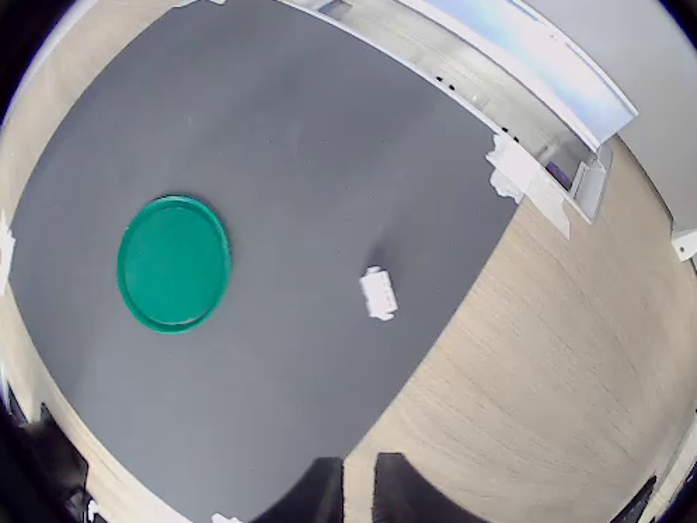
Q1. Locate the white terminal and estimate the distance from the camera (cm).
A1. (379, 293), 23.1 cm

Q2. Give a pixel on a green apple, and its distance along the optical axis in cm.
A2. not visible

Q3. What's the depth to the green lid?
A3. 22.8 cm

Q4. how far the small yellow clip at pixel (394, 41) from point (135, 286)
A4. small yellow clip not visible

